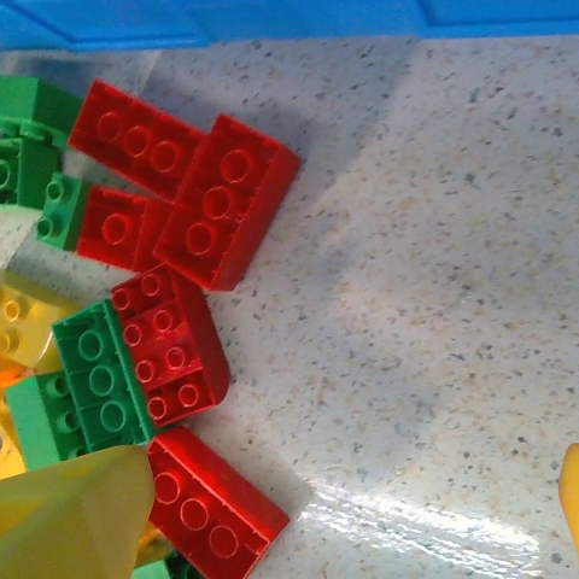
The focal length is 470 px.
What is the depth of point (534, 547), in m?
0.17
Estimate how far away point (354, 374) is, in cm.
19.3
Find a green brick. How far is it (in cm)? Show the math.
Pixel: (39, 401)
Edges: (16, 428), (75, 410)
Size in pixels = √((75 − 16)² + (428 − 410)²) = 62 px
Actual size ≈ 2.6 cm
Depth = focal length × actual size / size in pixels = 470 × 2.6 / 62 = 19.7 cm
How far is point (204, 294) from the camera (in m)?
0.21
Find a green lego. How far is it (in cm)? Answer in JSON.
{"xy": [28, 107], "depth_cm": 20.1}
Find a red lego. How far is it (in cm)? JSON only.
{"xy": [210, 513], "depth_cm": 18.6}
